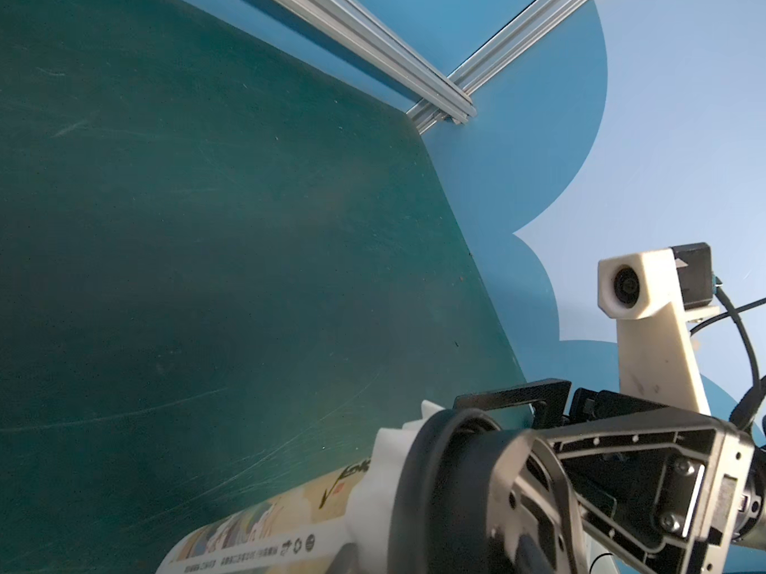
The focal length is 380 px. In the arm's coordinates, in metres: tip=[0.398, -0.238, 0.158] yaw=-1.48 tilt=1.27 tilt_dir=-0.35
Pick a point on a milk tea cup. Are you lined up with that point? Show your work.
Milk tea cup: at (254, 551)
Going straight down, the gripper lands at: (438, 535)
Offset right in the picture ~ -0.009 m
Offset up in the picture ~ -0.002 m
Picture right, in the arm's axes = (cos(yaw), sin(yaw)) = (cos(-1.48), sin(-1.48)) = (0.091, -0.996)
Picture up, in the arm's axes = (-sin(yaw), cos(yaw)) = (0.996, 0.091)
Move = offset right * picture right + offset up * picture up = -0.009 * (0.091, -0.996) + (-0.002) * (0.996, 0.091) = (-0.003, 0.009) m
Target = tip + move = (0.398, -0.238) + (-0.003, 0.009) = (0.395, -0.229) m
Distance to move = sqrt((-0.003)**2 + 0.009**2) = 0.009 m
Lined up (within 0.02 m)? 0.009 < 0.02, so yes
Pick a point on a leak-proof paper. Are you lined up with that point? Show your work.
Leak-proof paper: at (388, 452)
Going straight down, the gripper lands at: (438, 535)
Offset right in the picture ~ -0.010 m
Offset up in the picture ~ 0.018 m
Picture right, in the arm's axes = (cos(yaw), sin(yaw)) = (cos(-1.48), sin(-1.48)) = (0.091, -0.996)
Picture up, in the arm's axes = (-sin(yaw), cos(yaw)) = (0.996, 0.091)
Move = offset right * picture right + offset up * picture up = -0.010 * (0.091, -0.996) + 0.018 * (0.996, 0.091) = (0.017, 0.012) m
Target = tip + move = (0.398, -0.238) + (0.017, 0.012) = (0.415, -0.226) m
Distance to move = sqrt(0.017**2 + 0.012**2) = 0.021 m
Lined up (within 0.02 m)? 0.021 >= 0.02, so no
